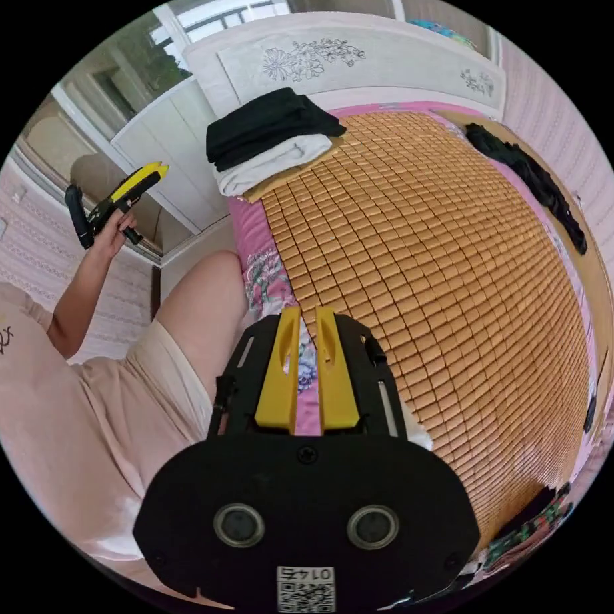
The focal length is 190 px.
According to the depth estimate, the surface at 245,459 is 41 mm from the camera.
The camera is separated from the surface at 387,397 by 65 mm.
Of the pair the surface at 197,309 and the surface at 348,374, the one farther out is the surface at 197,309.
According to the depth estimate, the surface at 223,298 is 269 mm from the camera.
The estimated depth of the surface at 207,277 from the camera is 264 mm.
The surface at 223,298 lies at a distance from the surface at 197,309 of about 43 mm.
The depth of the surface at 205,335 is 240 mm.
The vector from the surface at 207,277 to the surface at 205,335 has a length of 91 mm.
